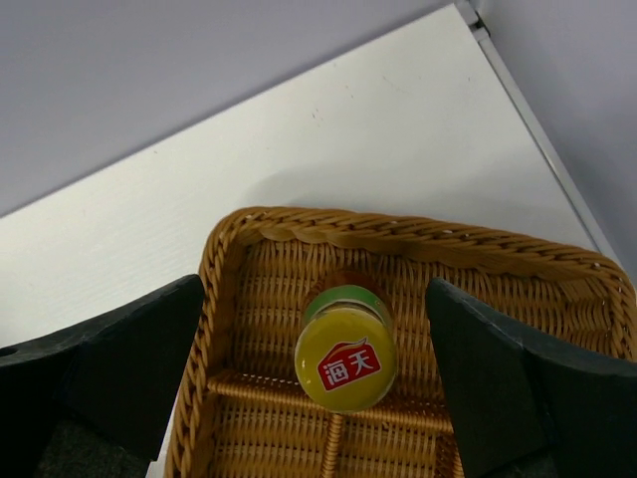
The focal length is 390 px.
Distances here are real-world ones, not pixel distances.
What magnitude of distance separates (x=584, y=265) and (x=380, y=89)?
0.209 metres

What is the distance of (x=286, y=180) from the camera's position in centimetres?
32.9

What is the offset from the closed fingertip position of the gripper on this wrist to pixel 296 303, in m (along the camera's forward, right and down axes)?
(0.164, -0.019, 0.034)

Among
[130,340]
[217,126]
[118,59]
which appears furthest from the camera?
[217,126]

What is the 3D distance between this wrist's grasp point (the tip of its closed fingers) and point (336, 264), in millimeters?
167

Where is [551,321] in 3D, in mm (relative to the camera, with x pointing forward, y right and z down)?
(302, 176, 66)

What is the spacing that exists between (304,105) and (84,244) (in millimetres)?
220

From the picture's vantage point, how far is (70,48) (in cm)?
21.4

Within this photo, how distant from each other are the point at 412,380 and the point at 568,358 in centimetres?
24.9

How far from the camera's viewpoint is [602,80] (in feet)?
0.962

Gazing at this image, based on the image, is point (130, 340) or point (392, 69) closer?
point (130, 340)

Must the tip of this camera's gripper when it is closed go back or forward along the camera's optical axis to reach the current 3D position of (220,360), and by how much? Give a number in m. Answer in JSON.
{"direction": "forward", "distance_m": 0.136}

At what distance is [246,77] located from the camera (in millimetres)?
313

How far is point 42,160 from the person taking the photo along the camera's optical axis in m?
0.289

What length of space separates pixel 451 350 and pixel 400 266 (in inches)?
7.72

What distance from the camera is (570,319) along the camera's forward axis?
0.979 feet

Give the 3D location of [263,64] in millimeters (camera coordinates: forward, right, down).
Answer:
(308, -50, -136)

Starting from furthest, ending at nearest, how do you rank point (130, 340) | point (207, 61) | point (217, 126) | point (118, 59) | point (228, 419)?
1. point (217, 126)
2. point (228, 419)
3. point (207, 61)
4. point (118, 59)
5. point (130, 340)

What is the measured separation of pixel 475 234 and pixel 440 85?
15.0 centimetres

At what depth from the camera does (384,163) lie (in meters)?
0.330

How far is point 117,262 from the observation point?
32.3 cm

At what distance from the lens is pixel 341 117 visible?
335mm

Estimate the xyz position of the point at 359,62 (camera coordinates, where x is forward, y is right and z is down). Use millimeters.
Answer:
(341, 29, -153)

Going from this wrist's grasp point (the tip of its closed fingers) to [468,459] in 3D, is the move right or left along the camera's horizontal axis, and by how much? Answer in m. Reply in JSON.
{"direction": "right", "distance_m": 0.043}

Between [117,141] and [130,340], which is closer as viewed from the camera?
[130,340]

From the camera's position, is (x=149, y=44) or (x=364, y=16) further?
(x=364, y=16)
